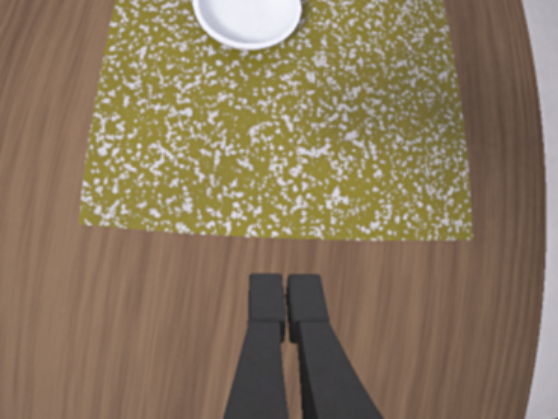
> How far away from the viewer does the point at (142, 321) sit? Roughly is fine. Tell me briefly.
Maybe 25 cm.
> Distance of the bowl near (247, 5) from the lens? Roughly is fine. Tell me briefly.
Approximately 29 cm.
> depth of the point at (474, 182)
Roughly is fine. Tell me briefly.
Looks like 32 cm.
> Check: the point at (242, 52) nearer than 61 cm to camera? (Y/N)
Y.
> Tell me the distance between the camera and the point at (153, 304). Roughly is fine. Tell me briefly.
I'd estimate 26 cm.
> Can you tell how far the point at (345, 273) is from the camera? Roughly is fine. Tell me briefly.
28 cm.
> From where this photo was taken, how far away is the point at (425, 273)? Roughly is fine. Tell me briefly.
The depth is 30 cm.
> At what distance from the camera does the point at (407, 262) appear? Roughly is fine. Tell me briefly.
I'd say 29 cm.
